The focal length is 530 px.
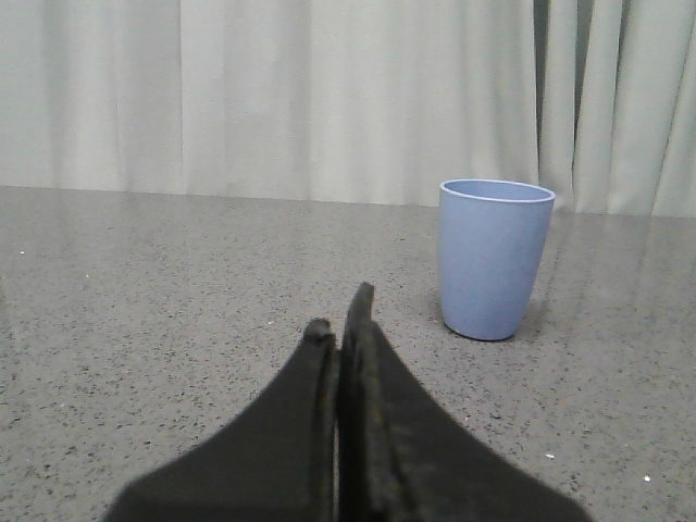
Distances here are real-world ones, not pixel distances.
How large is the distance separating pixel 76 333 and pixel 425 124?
0.547m

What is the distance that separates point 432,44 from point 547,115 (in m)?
0.194

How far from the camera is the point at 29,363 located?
325mm

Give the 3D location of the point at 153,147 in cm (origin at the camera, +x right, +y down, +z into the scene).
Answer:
(-27.8, -12.8, 76.4)

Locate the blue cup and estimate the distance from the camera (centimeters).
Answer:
(492, 258), 35.5 centimeters

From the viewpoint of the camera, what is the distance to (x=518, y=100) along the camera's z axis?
751 mm

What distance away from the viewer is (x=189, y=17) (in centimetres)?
71.2

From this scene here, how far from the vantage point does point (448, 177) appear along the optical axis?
79.4cm

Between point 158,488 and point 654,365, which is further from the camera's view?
point 654,365

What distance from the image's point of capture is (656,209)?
2.673 feet

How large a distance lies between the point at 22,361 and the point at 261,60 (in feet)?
1.709

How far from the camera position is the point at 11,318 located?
1.253 feet

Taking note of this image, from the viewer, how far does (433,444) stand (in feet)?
0.226

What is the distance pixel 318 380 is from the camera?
0.288 ft

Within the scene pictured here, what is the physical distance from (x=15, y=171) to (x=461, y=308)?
0.703 metres

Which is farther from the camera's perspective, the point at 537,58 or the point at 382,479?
the point at 537,58

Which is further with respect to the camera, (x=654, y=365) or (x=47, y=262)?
(x=47, y=262)

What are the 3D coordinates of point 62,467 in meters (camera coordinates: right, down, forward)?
(-0.129, 0.103, 0.242)
